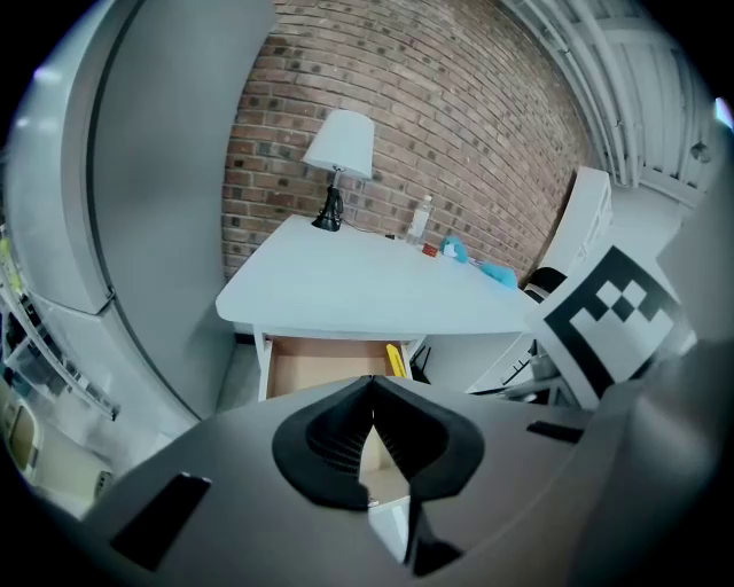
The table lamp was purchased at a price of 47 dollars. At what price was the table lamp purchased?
The table lamp was purchased for 47 dollars.
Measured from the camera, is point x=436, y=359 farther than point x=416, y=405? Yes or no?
Yes
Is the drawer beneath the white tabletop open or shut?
The drawer beneath the white tabletop is open.
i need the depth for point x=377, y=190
65.8 centimetres
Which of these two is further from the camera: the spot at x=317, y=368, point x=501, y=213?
Point x=501, y=213
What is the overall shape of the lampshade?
A tapered cylinder, narrower at the top
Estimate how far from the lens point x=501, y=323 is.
34.7 centimetres
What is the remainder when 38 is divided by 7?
The remainder when 38 is divided by 7 is 3.
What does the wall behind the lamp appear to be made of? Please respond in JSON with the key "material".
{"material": "brick"}
